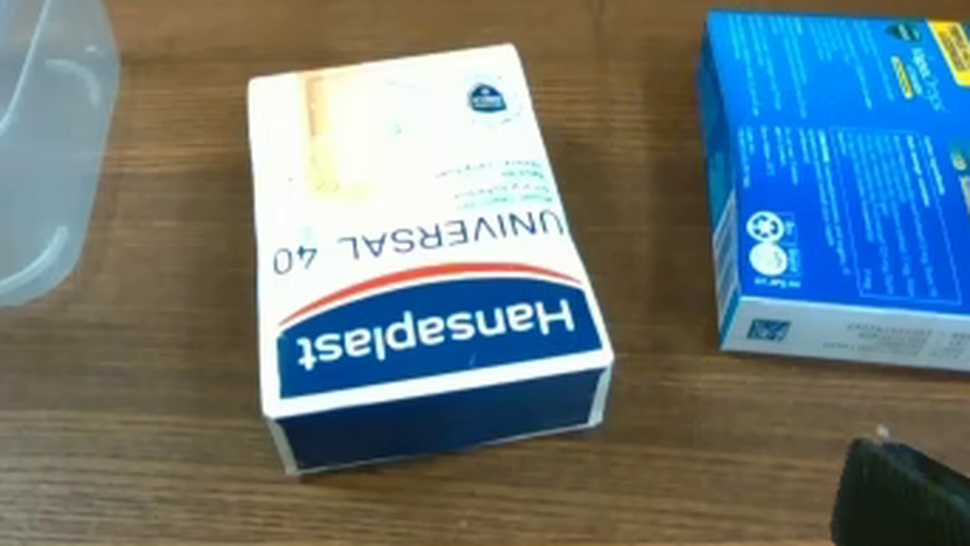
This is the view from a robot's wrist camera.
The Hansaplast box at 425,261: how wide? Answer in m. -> Just about 0.076 m.
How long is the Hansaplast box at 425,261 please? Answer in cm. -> It's about 11.0 cm long.
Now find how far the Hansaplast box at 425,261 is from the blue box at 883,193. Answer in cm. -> 12.3 cm or so.
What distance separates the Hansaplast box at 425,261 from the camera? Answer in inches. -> It's about 8.7 in away.
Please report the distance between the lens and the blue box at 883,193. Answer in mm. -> 239 mm.
